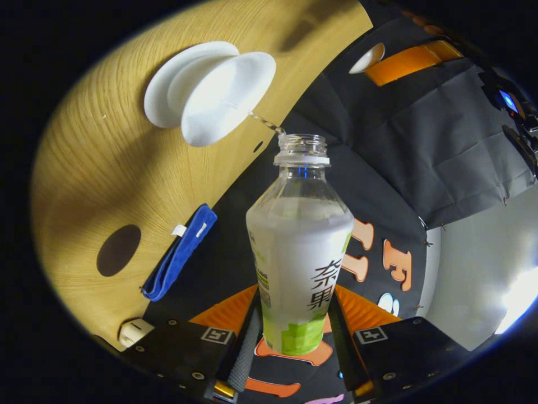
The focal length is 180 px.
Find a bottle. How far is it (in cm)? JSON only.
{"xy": [300, 219], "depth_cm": 7.5}
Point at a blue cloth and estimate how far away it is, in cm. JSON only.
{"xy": [163, 276], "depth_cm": 31.6}
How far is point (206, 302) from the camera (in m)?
0.43
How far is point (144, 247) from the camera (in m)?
0.22
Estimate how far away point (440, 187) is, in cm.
91.8
